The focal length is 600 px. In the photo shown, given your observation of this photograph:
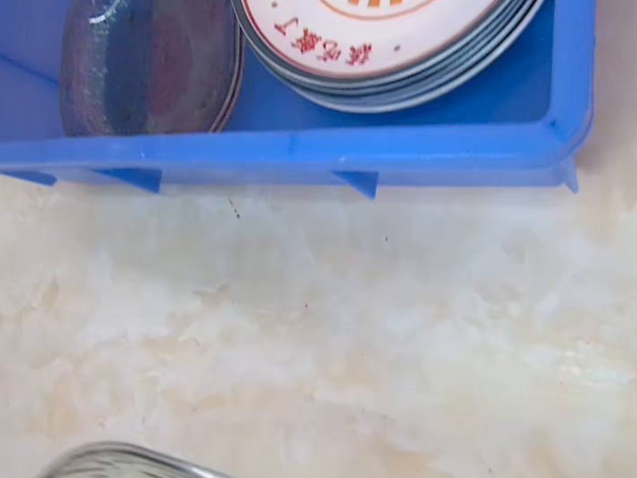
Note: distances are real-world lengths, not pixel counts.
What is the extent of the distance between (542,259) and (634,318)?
0.04 meters

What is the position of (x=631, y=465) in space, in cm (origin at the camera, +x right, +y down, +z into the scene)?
(13.1, 8.8, 24.6)

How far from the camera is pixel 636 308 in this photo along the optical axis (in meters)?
0.25

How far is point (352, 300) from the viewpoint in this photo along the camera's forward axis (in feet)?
1.04

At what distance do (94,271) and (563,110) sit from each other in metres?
0.33

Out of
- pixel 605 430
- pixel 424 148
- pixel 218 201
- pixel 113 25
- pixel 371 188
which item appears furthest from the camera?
pixel 113 25

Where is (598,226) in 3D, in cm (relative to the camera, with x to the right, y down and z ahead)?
(12.8, -0.6, 26.6)

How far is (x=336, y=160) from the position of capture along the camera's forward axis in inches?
8.86

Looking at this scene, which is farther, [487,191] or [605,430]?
[487,191]

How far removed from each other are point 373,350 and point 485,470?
0.07 m

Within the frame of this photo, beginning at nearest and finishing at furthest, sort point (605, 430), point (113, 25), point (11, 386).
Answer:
1. point (605, 430)
2. point (113, 25)
3. point (11, 386)

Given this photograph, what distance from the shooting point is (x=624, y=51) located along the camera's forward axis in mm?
272

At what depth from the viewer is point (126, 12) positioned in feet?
1.31

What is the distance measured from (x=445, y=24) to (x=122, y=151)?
15.8cm

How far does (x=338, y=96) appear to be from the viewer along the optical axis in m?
0.29

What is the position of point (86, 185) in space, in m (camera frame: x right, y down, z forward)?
(-0.163, -0.036, 0.430)

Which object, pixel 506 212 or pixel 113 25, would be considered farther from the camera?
pixel 113 25

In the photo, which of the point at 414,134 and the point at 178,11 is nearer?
the point at 414,134

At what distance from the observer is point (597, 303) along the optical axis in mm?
262

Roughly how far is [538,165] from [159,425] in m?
0.27

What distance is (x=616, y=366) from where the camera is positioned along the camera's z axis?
10.01 inches

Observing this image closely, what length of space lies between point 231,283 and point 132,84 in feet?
0.46

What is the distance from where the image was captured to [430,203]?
306mm
